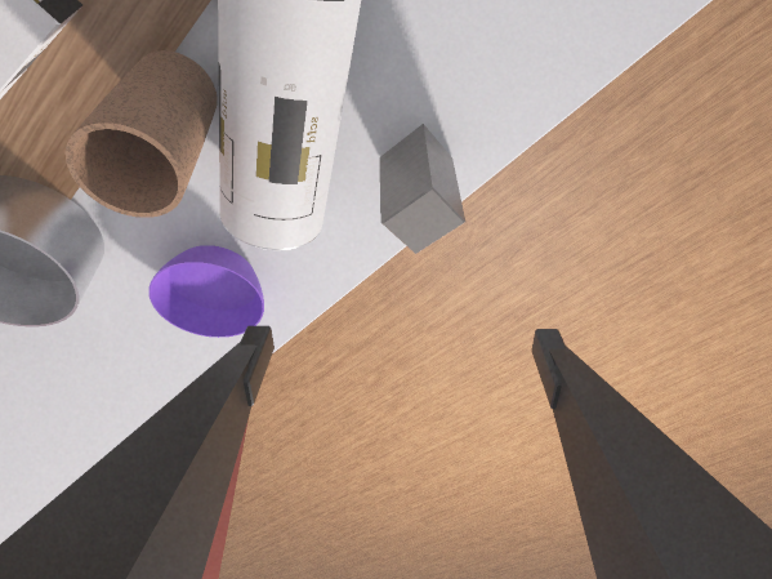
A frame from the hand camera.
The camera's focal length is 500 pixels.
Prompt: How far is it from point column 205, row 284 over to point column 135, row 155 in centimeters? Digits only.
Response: 12

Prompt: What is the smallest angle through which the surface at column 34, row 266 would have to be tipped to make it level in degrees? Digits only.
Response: 0

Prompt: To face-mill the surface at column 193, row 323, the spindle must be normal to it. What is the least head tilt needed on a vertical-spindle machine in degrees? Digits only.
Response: 75

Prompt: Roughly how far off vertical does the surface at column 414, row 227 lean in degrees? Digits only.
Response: 90

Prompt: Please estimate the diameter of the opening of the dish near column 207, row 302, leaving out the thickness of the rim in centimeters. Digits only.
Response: 7

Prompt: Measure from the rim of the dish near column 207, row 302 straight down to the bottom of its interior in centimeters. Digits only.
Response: 2

